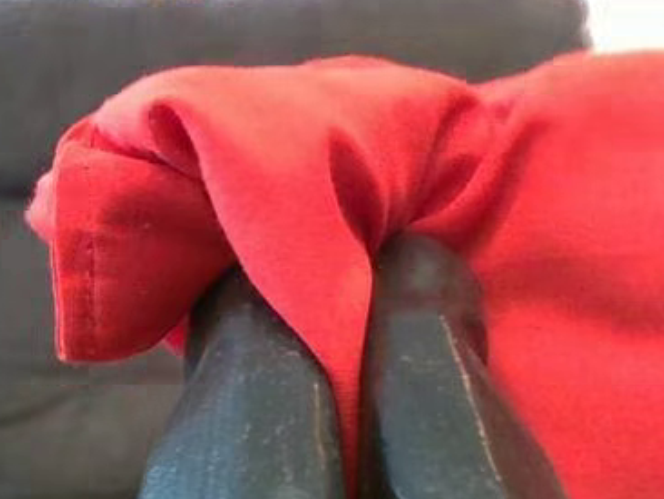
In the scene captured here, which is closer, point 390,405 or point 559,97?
point 390,405

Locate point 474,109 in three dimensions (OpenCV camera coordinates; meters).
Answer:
(0.021, -0.021, 0.109)

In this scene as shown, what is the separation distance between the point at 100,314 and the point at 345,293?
29 mm

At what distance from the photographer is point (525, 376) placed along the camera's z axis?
0.096m

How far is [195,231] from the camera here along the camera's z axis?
0.257 ft

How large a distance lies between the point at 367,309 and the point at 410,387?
0.041ft

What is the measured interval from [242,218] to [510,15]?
2.485 ft

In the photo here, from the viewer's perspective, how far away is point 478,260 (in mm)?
103

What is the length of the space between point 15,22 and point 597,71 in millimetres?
712

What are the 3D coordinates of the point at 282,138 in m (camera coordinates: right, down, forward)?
(-0.005, -0.011, 0.073)

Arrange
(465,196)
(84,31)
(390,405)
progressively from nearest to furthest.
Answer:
1. (390,405)
2. (465,196)
3. (84,31)

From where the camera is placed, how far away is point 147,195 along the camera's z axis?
0.076 m

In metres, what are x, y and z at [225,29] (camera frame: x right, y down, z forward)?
(-0.106, -0.217, 0.710)

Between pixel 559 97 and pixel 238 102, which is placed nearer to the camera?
pixel 238 102

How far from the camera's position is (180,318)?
8.6cm

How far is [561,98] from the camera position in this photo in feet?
0.351

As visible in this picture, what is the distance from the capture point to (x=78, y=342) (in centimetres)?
8.2

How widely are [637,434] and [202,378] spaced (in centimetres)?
5.5

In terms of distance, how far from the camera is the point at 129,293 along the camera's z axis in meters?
0.079

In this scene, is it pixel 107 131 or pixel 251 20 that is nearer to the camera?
pixel 107 131

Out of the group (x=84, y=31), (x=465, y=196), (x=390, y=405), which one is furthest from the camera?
(x=84, y=31)

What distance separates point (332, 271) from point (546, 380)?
4.0 centimetres

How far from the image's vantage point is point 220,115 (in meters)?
0.072
